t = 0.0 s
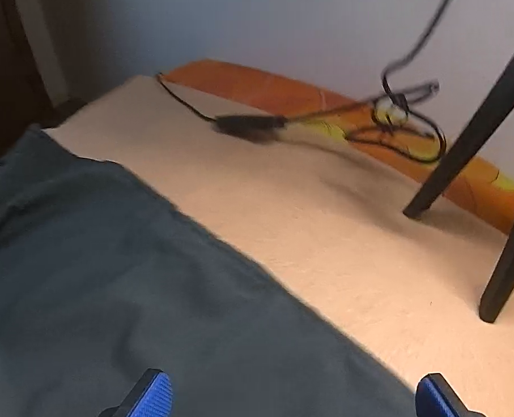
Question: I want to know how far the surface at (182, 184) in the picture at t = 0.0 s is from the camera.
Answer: 10.2 inches.

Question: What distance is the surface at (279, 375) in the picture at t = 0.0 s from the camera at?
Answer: 5.7 inches.

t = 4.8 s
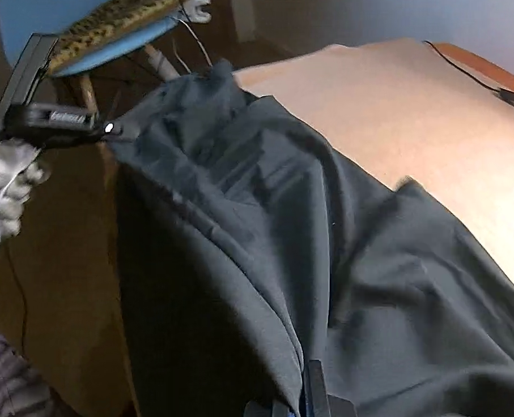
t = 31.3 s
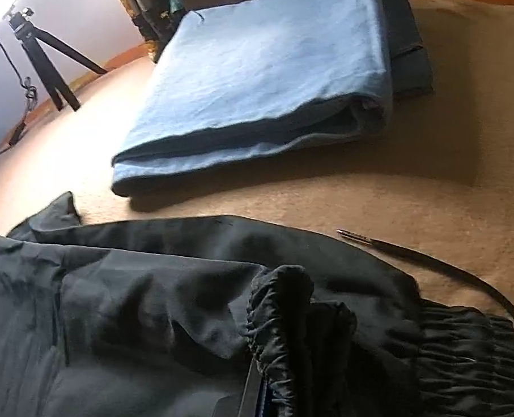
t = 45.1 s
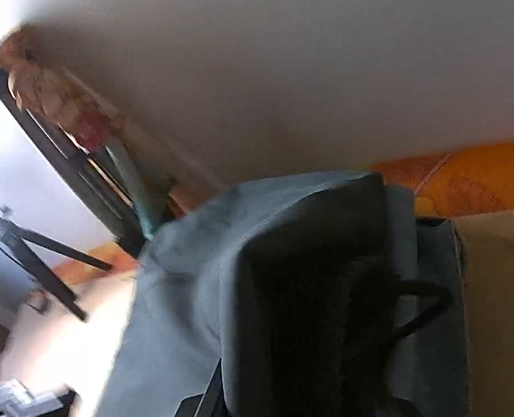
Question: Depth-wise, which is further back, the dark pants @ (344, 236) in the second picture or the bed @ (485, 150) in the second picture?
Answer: The bed.

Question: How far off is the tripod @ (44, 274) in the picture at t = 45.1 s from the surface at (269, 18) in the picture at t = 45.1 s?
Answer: 17.4 inches.

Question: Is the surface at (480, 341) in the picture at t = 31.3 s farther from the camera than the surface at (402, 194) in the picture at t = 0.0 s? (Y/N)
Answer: N.

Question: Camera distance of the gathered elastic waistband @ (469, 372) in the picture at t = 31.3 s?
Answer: 4.1 inches.

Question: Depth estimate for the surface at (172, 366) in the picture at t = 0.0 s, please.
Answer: 6.1 inches.

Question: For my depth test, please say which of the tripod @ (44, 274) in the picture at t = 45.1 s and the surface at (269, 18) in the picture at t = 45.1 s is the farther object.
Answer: The tripod @ (44, 274) in the picture at t = 45.1 s.

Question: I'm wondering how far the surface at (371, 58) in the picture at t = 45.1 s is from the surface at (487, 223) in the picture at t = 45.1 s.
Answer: 6.0 inches.

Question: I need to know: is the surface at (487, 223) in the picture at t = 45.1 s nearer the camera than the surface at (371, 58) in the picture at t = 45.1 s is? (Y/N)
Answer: Y.

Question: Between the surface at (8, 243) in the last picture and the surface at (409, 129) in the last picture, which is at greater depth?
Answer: The surface at (8, 243) in the last picture.

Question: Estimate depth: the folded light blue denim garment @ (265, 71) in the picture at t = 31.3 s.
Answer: 10.4 inches.

